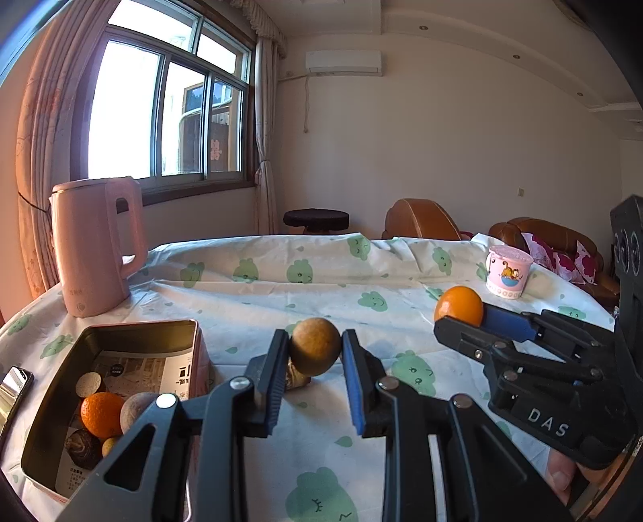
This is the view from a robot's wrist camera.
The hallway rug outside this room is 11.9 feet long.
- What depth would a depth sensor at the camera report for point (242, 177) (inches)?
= 83.6
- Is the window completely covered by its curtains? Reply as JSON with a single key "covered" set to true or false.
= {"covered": false}
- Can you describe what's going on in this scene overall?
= Black grippers reach over a table covered with a white cloth that has green cartoon prints, and one of them, marked DAS, is by an orange fruit on the right. A pink kettle, a pink cup and an open tin holding fruit and other round items are also on the table. Behind it are a bright window with curtains, brown leather seats and a wall-mounted air conditioner.
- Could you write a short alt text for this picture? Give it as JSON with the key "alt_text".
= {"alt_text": "Black grippers over a table with a pink kettle, a pink cup, a tin of round items and an orange fruit, in a room with a bright window."}
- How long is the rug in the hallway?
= 11.9 feet
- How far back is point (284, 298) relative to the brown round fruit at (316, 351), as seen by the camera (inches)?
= 10.1
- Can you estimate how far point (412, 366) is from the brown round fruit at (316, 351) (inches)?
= 6.7
